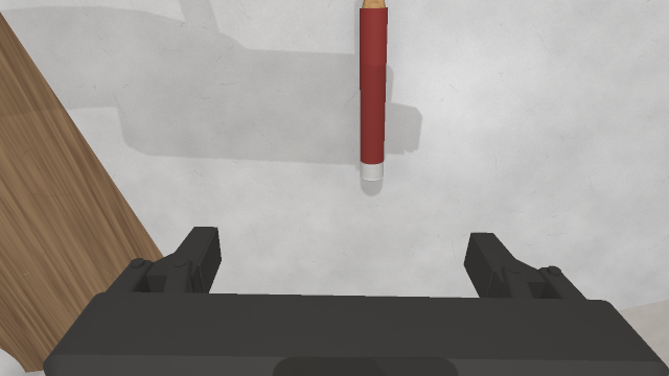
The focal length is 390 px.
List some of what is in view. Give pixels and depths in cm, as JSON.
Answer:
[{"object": "marker", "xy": [372, 88], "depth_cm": 21.8}]

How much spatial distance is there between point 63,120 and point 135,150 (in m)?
0.05

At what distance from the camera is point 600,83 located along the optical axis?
229mm

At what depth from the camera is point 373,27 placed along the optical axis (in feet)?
0.67

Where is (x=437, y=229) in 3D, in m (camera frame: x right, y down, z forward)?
(0.073, 0.029, 0.276)

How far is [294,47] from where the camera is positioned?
0.22 metres

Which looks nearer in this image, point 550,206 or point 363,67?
point 363,67

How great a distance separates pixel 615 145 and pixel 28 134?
375 mm

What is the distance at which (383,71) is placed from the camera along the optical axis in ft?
0.71

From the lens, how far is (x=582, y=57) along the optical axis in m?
0.22

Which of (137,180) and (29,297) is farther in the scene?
(29,297)

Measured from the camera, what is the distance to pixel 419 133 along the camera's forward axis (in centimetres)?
24.5

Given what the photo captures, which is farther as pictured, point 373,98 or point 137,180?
point 137,180

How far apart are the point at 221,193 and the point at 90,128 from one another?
0.09 metres

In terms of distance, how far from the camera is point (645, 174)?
0.25 m

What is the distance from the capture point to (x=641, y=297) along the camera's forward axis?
300 mm

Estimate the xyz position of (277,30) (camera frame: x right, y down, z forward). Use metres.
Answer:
(-0.032, -0.089, 0.219)

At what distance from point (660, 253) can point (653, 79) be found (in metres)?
0.13
